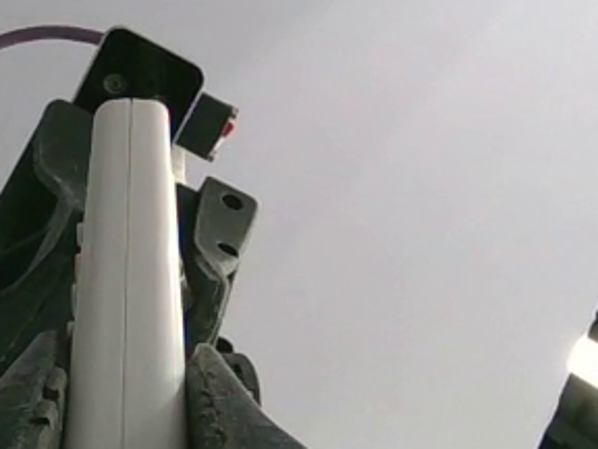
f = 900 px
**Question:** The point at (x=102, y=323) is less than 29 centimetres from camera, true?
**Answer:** yes

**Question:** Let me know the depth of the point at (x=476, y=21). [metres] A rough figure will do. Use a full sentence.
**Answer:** Relative to the camera, the point at (x=476, y=21) sits at a depth of 0.88 metres.

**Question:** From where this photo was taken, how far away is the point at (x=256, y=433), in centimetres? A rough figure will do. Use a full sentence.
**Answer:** The depth of the point at (x=256, y=433) is 10 centimetres.

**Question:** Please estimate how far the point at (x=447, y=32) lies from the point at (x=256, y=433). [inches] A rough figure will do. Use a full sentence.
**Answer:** The point at (x=447, y=32) and the point at (x=256, y=433) sit about 32 inches from each other.

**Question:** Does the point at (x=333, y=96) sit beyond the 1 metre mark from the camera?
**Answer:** no

